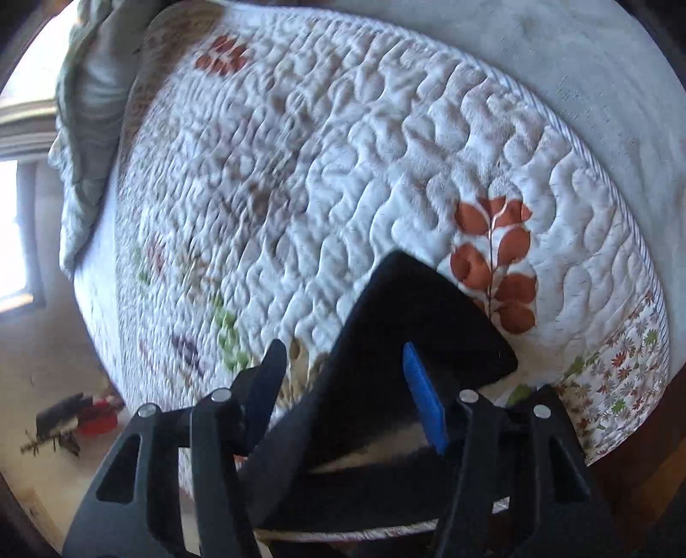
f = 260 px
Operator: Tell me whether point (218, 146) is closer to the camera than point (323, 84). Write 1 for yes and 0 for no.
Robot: 0
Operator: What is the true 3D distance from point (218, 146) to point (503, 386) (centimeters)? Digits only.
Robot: 31.9
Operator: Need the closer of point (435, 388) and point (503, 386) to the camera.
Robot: point (435, 388)
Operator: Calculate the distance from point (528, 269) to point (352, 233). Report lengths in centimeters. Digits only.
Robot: 11.6
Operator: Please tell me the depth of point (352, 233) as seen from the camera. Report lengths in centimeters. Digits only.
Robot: 17.5
